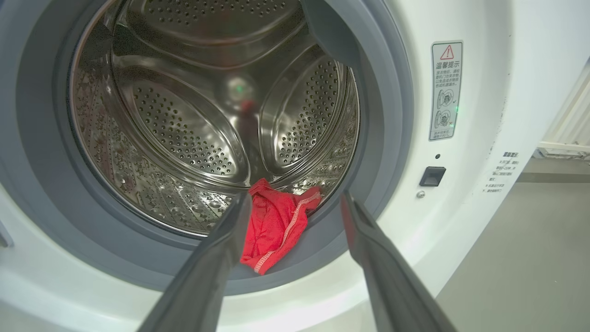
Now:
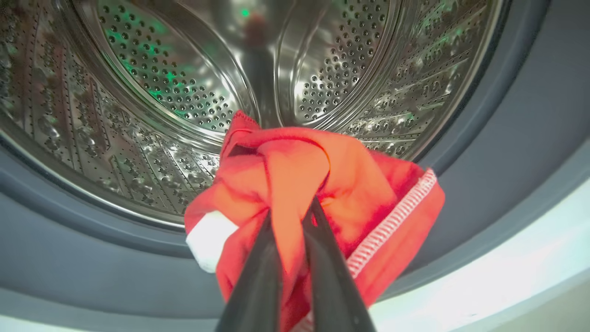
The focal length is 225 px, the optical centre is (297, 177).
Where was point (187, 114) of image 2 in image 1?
[192, 161]
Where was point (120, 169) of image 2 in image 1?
[143, 201]
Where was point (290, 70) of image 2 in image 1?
[270, 129]
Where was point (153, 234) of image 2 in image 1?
[171, 236]
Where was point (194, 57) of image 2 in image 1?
[200, 120]
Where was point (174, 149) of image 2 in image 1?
[180, 187]
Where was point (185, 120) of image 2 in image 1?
[190, 165]
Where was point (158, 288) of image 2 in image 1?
[175, 265]
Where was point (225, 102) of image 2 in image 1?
[222, 152]
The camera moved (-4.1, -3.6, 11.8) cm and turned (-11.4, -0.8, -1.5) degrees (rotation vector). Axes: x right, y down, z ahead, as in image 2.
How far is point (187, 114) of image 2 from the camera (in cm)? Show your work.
In image 1: (192, 161)
Lens distortion: small
With the camera's turn undone = (192, 161) rotated by (11.4, 0.8, 1.5) degrees = (193, 112)
Shift in x = 193 - 187 = 6 px, too small to triangulate
Estimated depth ≈ 45.2 cm
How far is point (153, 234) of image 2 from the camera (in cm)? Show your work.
In image 1: (171, 236)
Lens distortion: small
With the camera's turn undone = (171, 236) rotated by (11.4, 0.8, 1.5) degrees = (178, 187)
Shift in y = 187 - 234 = -47 px
Pixels from centre = 187 - 177 = 10 px
Depth = (focal length * move down - pixels from centre * move ahead) / shift = (225 * (-3.6) - 10 * 11.8) / (-47) = (-810 - 118) / (-47) = -928 / (-47) = 19.7 cm
